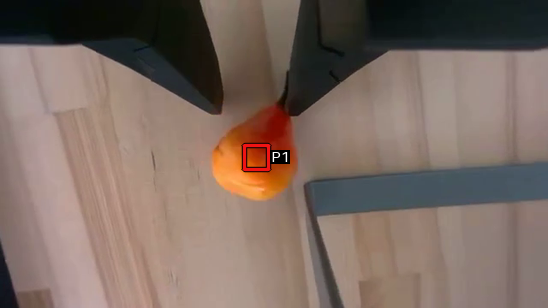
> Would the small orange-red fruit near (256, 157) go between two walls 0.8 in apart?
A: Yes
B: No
B
